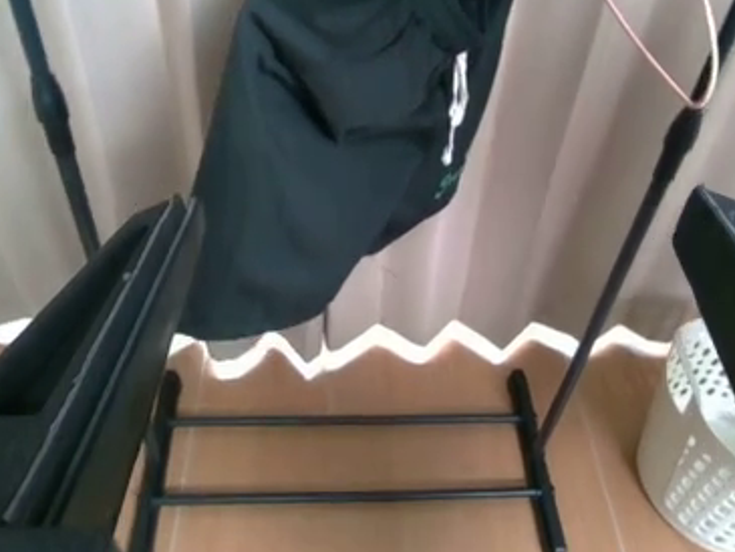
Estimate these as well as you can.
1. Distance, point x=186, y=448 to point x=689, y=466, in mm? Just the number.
968
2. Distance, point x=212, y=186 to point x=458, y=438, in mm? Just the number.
991
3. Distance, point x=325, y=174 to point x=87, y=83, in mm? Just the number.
586
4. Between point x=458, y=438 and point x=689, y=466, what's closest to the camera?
point x=689, y=466
